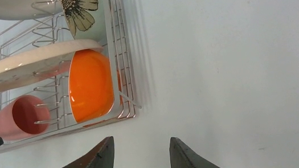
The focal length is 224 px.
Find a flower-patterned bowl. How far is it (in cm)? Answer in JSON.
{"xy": [81, 4], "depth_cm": 31.0}
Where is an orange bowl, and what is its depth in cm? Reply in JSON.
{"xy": [91, 84], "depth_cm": 28.0}
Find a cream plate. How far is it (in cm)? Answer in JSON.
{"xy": [27, 64], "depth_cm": 24.8}
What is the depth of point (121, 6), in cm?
42.5
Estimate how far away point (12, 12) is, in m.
0.40
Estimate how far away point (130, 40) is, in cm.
40.6
